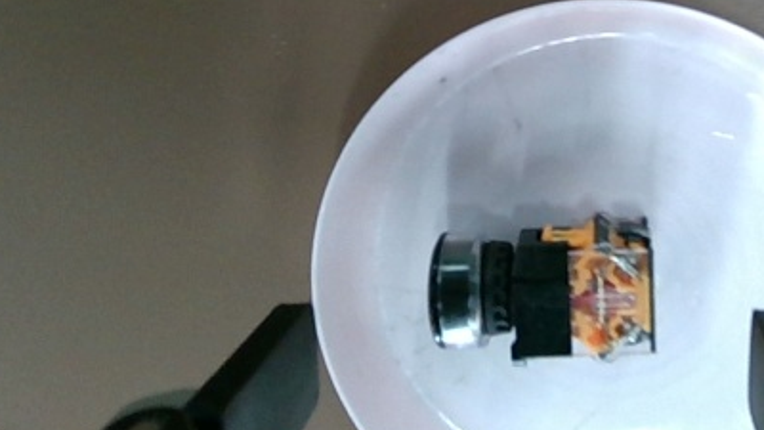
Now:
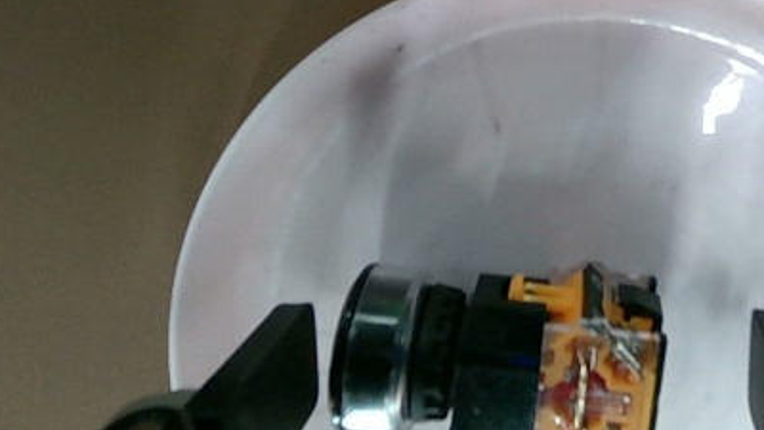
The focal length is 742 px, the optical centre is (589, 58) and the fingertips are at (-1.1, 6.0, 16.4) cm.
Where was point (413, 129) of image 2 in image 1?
[460, 134]
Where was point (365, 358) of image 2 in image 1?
[452, 291]
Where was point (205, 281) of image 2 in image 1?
[332, 263]
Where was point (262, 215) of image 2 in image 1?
[364, 209]
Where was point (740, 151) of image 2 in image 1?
[693, 119]
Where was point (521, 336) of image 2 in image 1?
[554, 263]
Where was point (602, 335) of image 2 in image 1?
[608, 254]
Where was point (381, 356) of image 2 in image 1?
[462, 289]
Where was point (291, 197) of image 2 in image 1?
[382, 195]
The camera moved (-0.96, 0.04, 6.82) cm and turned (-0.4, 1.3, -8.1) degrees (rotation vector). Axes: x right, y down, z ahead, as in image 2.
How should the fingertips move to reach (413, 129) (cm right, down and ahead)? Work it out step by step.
Match in image 1: (460, 134)
Lens distortion: small
Corrected for the turn = (460, 134) rotated by (0.4, -1.3, 8.1) degrees = (434, 109)
Disparity in x = 434 - 413 = 21 px
Pixels from centre = 434 - 589 = -155 px
Depth = (focal length × move right - pixels from centre × move ahead) / disparity = (742 × (-0.96) - (-155) × 6.82) / 21 = (-712.32 - (-1057.1)) / 21 = 344.78 / 21 = 16.4 cm
Right of the camera = (x - centre x) × depth / focal length = (413 - 589) × 16.4 / 742 = -3.9 cm
Down from the camera = (y - centre y) × depth / focal length = (129 - 58) × 16.4 / 742 = 1.6 cm
Offset = (right, down, depth) - fingertips = (-3.9, 1.6, 16.4) - (-1.1, 6.0, 16.4) = (-2.8, -4.4, 0.0) cm
Between the fingers? no
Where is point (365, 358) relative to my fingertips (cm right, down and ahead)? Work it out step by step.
Match in image 1: (452, 291)
Lens distortion: small
Corrected for the turn = (452, 291) rotated by (0.4, -1.3, 8.1) degrees = (404, 264)
Disparity in y = 264 - 358 = -94 px
Pixels from centre = 264 - 58 = 206 px
Depth = (focal length × move down - pixels from centre × move ahead) / disparity = (742 × 0.04 - 206 × 6.82) / (-94) = (29.68 - 1404.92) / (-94) = -1375.24 / (-94) = 14.6 cm
Right of the camera = (x - centre x) × depth / focal length = (365 - 589) × 14.6 / 742 = -4.4 cm
Down from the camera = (y - centre y) × depth / focal length = (358 - 58) × 14.6 / 742 = 5.9 cm
Offset = (right, down, depth) - fingertips = (-4.4, 5.9, 14.6) - (-1.1, 6.0, 16.4) = (-3.3, -0.1, -1.8) cm
Between the fingers? maybe
